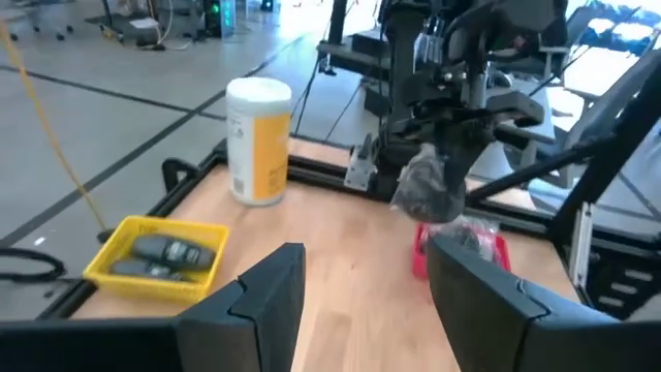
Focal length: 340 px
Prompt: Please report the offset of the black oval roll-on deodorant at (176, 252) from the fingertips as a signed x, y, z triple in m along the camera axes x right, y down, z forward.
Response: -0.234, 0.071, 0.365

